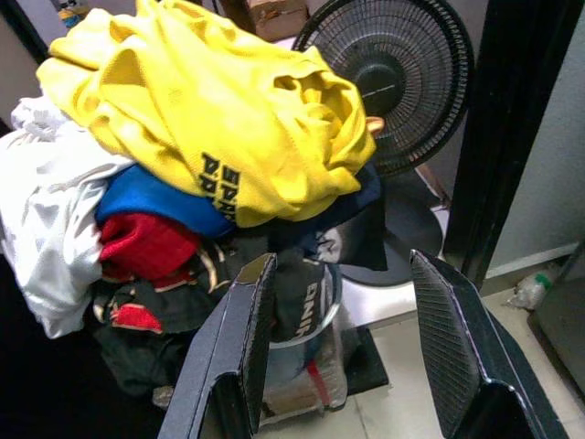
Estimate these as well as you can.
Input: I'd like the distance from the camera to the surface at x=52, y=235.
a: 29.5 centimetres
b: 47.1 centimetres
Output: a
Input: From where this photo was taken, how far away is the surface at x=547, y=175?
a: 62.2 centimetres
b: 123.0 centimetres
Output: a
Input: What is the true 3D distance from the basket at pixel x=306, y=365 to the surface at x=260, y=100?
a: 67.3 centimetres
b: 44.7 centimetres
c: 101.2 centimetres
d: 29.7 centimetres
Output: b
Input: Determine the distance from the surface at x=52, y=235 to the surface at x=244, y=283.
a: 38.7 centimetres
b: 19.5 centimetres
c: 27.5 centimetres
Output: c
Input: Distance from camera to the basket at pixel x=306, y=365: does it exceed 30 centimetres?
a: Yes
b: No
Output: a
